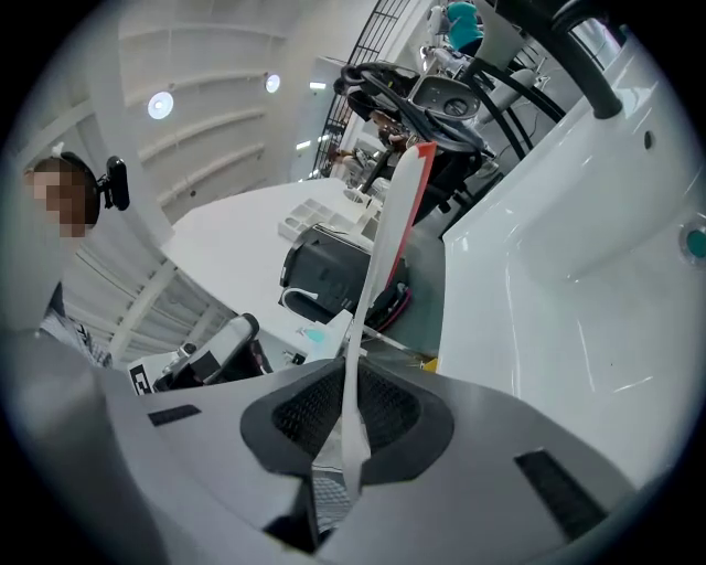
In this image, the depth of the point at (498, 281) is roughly 0.165 metres.
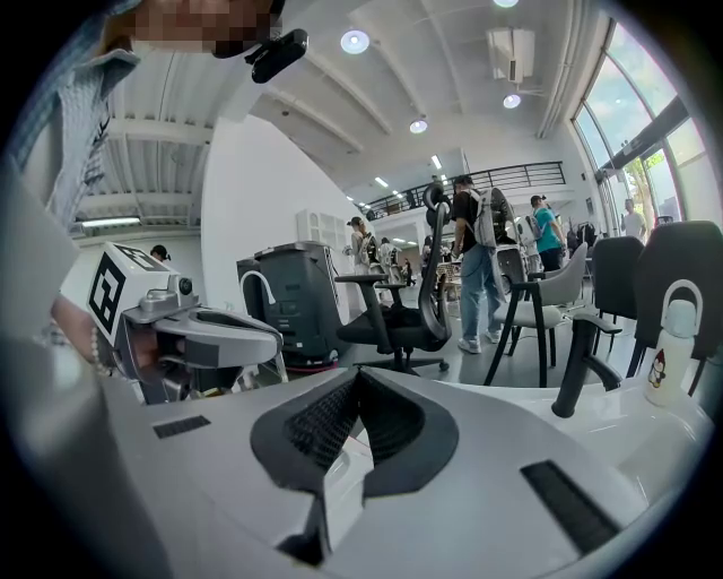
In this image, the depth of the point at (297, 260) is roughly 1.204 metres.
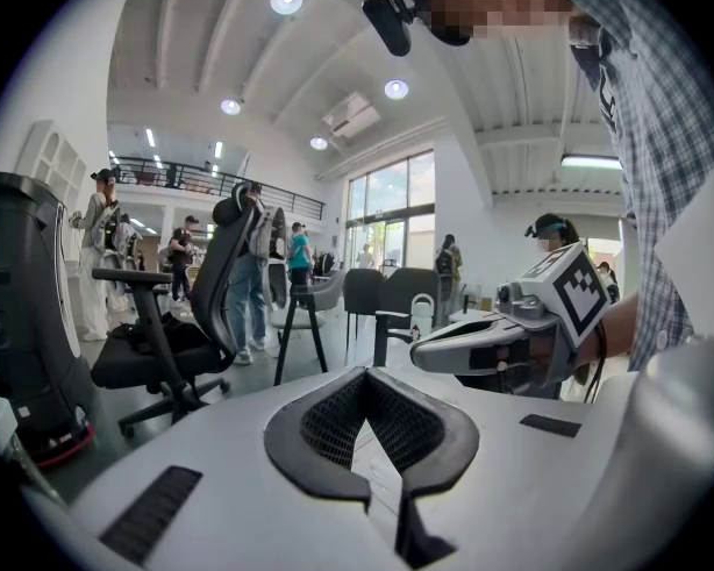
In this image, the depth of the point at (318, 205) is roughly 5.378 metres.
